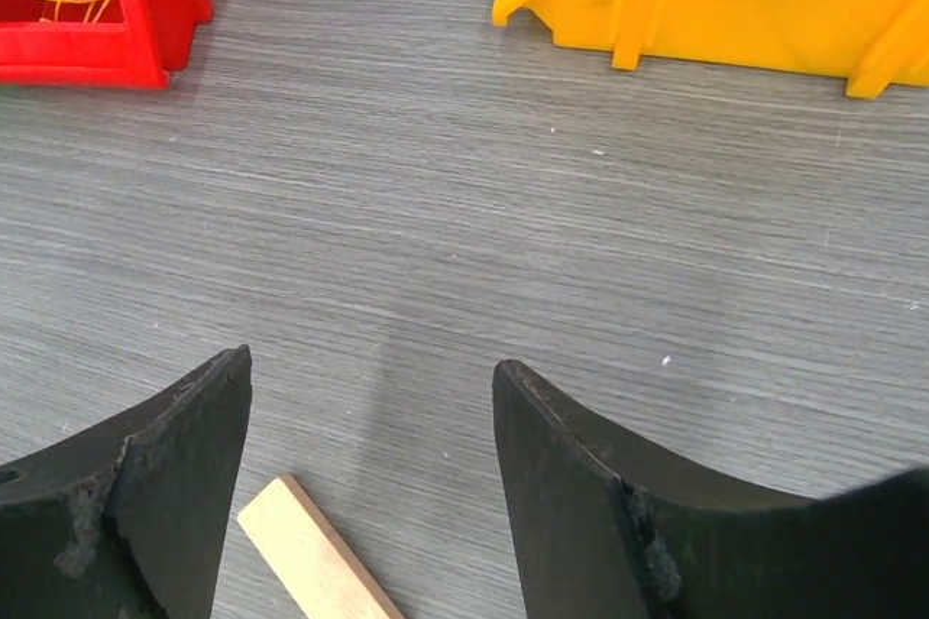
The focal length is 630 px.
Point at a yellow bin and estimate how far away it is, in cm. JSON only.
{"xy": [870, 16], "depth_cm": 20.8}
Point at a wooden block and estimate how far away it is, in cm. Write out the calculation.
Position in the image: (337, 593)
Edge pixels: (293, 595), (351, 550)
Size in pixels = √((351 − 293)² + (595 − 550)²) = 73 px
Physical size ≈ 2.7 cm
Distance = focal length × physical size / size in pixels = 630 × 2.7 / 73 = 23.3 cm
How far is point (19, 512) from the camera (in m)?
0.06
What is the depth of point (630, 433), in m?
0.10
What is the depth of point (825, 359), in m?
0.23
